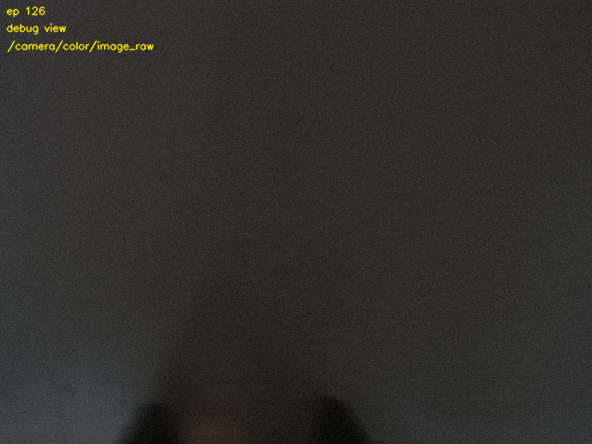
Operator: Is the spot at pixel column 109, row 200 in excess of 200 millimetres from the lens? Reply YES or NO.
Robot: NO.
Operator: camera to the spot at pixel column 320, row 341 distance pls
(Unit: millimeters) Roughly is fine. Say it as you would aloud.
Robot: One hundred one millimetres.
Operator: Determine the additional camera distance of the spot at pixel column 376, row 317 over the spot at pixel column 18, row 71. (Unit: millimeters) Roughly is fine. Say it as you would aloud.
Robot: Twenty-four millimetres.
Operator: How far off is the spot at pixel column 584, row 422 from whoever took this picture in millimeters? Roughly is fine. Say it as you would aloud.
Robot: One hundred twelve millimetres.
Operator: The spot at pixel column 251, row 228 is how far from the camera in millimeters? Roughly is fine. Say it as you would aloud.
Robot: Ninety-three millimetres.
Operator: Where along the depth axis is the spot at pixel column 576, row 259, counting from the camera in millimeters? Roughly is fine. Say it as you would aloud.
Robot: One hundred three millimetres.
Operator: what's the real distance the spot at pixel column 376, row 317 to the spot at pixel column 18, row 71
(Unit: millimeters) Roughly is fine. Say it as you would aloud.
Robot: Ninety millimetres.
